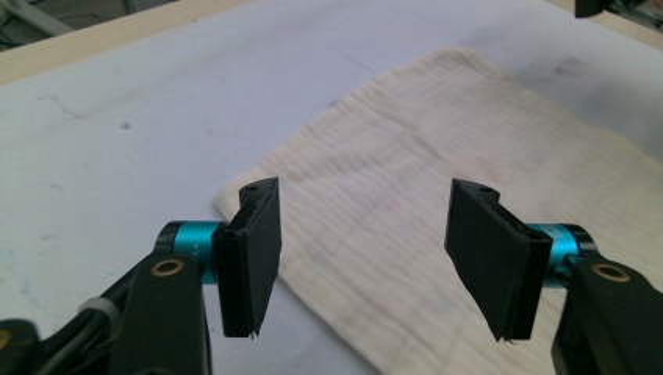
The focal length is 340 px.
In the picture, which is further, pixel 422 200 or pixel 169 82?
pixel 169 82

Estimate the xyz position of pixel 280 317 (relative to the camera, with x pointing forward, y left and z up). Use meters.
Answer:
(0.171, 0.026, -0.066)

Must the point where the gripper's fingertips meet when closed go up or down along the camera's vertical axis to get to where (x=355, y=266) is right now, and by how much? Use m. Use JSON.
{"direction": "down", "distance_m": 0.037}

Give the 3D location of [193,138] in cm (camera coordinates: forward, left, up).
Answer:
(23.7, 9.7, 3.5)

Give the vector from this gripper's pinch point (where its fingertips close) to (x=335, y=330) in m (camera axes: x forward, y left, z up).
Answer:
(0.057, 0.008, -0.064)

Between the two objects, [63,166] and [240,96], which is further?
[240,96]

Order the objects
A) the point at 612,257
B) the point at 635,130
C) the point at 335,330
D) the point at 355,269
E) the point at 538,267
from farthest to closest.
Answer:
the point at 635,130 > the point at 612,257 > the point at 355,269 > the point at 335,330 > the point at 538,267

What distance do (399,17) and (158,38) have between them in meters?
0.257

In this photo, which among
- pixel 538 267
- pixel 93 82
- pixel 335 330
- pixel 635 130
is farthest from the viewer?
pixel 635 130

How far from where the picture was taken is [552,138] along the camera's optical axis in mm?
284

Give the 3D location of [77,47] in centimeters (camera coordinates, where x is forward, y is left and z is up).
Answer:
(28.7, 21.7, 11.9)

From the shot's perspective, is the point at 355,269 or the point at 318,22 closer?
the point at 355,269

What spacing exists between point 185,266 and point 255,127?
7.71 inches

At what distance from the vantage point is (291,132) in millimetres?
252

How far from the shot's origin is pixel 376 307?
180mm

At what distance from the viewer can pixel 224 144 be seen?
0.237 meters

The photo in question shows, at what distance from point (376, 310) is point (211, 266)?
0.124 meters

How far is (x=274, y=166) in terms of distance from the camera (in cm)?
23.0

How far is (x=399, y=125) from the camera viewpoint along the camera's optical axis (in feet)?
0.890

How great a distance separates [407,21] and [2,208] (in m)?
0.391

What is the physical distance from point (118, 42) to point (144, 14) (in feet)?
0.170

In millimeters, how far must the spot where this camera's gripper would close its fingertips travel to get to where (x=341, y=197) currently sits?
108

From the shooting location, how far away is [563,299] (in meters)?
0.195

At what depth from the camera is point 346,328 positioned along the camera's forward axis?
171 millimetres

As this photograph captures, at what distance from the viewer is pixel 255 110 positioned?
263mm

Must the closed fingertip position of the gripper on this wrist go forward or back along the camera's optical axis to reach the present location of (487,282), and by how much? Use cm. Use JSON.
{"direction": "back", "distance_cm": 3.1}

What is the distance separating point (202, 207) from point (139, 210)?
0.035 m
